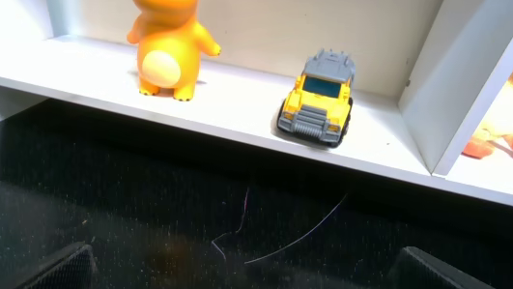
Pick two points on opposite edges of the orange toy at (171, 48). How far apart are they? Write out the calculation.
Real size ≈ 8.4 cm
Edges: (138, 48), (220, 48)
Size in pixels = 220 − 138 = 82 px
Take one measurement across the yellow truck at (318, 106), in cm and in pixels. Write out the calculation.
Real size ≈ 8.4 cm
Edges: (308, 138), (336, 53)
Size in pixels = √((336 − 308)² + (138 − 53)²) = 89 px
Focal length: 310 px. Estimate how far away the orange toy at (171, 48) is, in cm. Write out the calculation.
Depth = focal length × real size / size in pixels = 310 × 8.4 / 82 = 31.8 cm
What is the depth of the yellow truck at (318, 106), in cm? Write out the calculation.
Depth = focal length × real size / size in pixels = 310 × 8.4 / 89 = 29.3 cm
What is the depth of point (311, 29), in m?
0.41
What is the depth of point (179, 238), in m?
0.30
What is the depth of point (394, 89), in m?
0.42
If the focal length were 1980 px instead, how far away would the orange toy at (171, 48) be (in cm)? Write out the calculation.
Depth = focal length × real size / size in pixels = 1980 × 8.4 / 82 = 202.8 cm
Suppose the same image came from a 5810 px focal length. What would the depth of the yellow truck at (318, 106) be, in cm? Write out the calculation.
Depth = focal length × real size / size in pixels = 5810 × 8.4 / 89 = 548.4 cm
